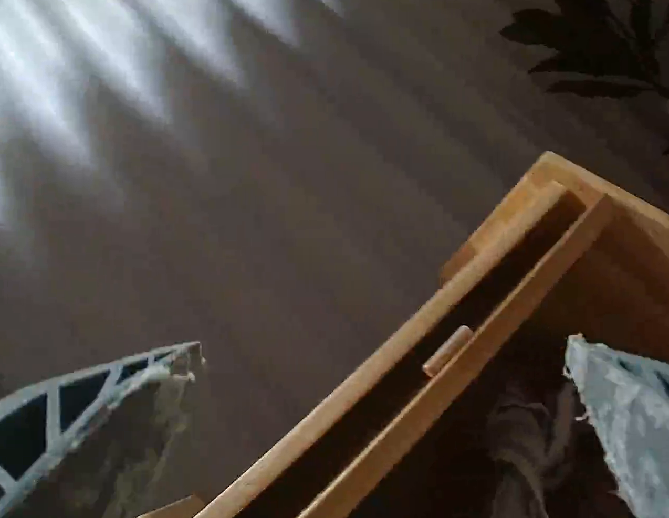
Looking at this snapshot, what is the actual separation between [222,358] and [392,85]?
87.1 cm

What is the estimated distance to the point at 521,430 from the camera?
41.0cm

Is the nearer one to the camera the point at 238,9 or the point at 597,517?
the point at 597,517

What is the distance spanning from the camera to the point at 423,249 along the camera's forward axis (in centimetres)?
125.1

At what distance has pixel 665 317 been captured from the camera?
0.401 m

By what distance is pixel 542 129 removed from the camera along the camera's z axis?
1417 mm

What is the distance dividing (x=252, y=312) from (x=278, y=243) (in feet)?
0.581

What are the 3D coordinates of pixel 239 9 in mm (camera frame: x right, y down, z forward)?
(-307, -769, 1531)

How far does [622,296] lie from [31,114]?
1473 mm

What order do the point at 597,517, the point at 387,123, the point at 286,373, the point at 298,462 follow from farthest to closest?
the point at 387,123 > the point at 286,373 > the point at 597,517 > the point at 298,462

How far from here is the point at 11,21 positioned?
1.435 metres

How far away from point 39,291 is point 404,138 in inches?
38.16

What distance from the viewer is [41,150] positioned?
51.19 inches

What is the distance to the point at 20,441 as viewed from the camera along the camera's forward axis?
0.250 feet

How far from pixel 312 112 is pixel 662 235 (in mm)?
1153

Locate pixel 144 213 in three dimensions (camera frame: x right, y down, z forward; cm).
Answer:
(-46.4, -10.5, 125.5)

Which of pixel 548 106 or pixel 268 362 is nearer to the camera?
pixel 268 362

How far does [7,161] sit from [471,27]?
4.617 feet

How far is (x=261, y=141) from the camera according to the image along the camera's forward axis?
1353 millimetres

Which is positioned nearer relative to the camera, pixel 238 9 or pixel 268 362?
pixel 268 362

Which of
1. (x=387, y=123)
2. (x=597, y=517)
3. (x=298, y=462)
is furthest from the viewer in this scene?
(x=387, y=123)

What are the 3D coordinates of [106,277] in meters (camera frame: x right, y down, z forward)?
(-0.519, 0.047, 1.180)

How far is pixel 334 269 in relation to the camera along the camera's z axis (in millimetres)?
1222
